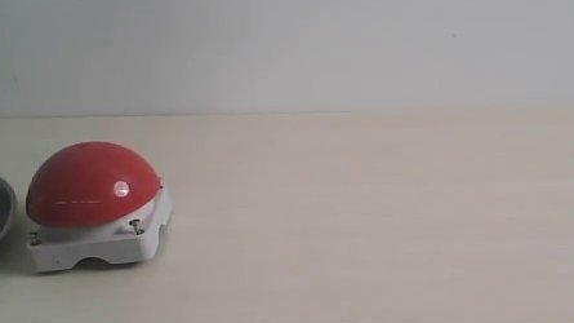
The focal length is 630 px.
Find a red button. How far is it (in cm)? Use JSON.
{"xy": [90, 184], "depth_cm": 45.4}
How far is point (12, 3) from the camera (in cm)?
64.5
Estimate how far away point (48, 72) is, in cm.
68.5
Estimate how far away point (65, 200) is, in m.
0.452
